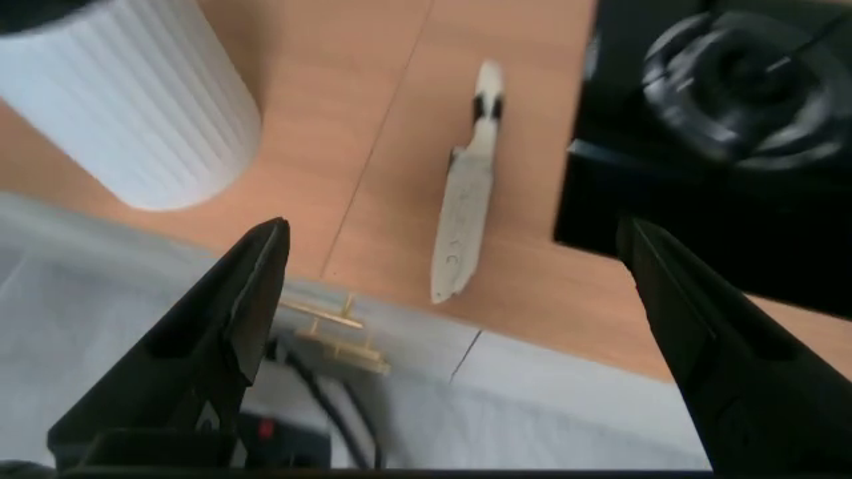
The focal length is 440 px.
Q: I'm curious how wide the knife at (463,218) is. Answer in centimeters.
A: The true width of the knife at (463,218) is 4.1 cm.
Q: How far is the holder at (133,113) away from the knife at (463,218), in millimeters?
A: The direct distance between the holder at (133,113) and the knife at (463,218) works out to 262 mm.
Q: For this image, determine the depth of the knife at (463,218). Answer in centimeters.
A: The knife at (463,218) appears at a camera distance of 38.0 cm.
